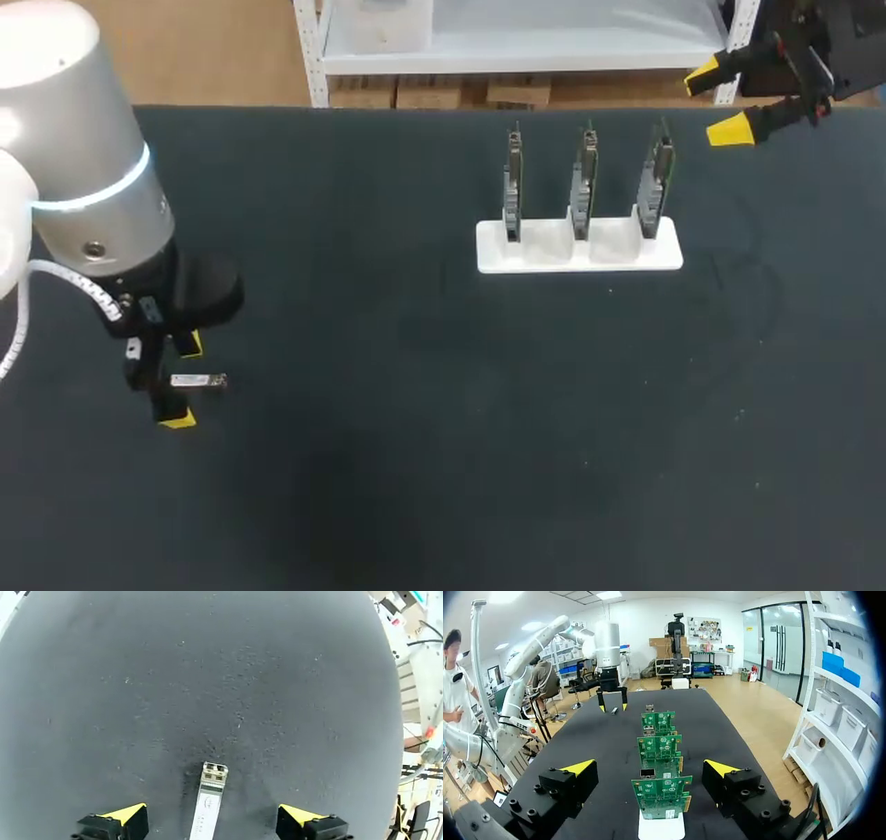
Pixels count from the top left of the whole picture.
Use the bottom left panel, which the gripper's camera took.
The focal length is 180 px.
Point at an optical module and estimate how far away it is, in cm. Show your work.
Pixel: (208, 806)
Opposite edges: (195, 804), (220, 809)
Apparent size = √((220 − 195)² + (809 − 804)²) = 25 px
Real size ≈ 1.4 cm
Depth = focal length × real size ÷ apparent size = 180 × 1.4 ÷ 25 = 10.1 cm
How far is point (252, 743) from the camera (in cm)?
10.8
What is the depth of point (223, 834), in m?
0.103
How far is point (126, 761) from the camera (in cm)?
10.4
